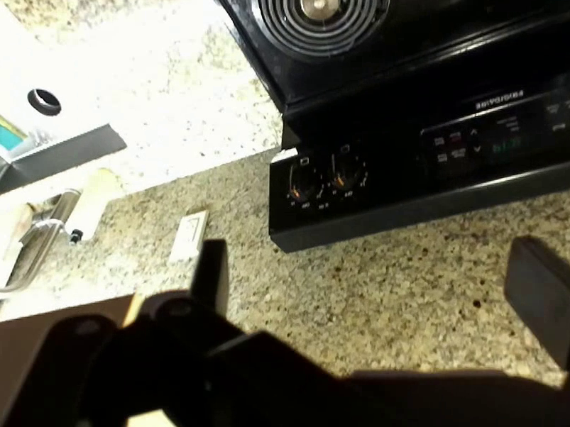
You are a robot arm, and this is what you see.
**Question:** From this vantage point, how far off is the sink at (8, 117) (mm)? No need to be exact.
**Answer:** Estimated at 1374 mm.

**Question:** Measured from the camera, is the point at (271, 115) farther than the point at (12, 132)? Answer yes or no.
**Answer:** no

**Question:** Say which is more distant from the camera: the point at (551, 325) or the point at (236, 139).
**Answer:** The point at (236, 139).

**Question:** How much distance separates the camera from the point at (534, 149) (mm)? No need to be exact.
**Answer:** Maybe 694 mm.

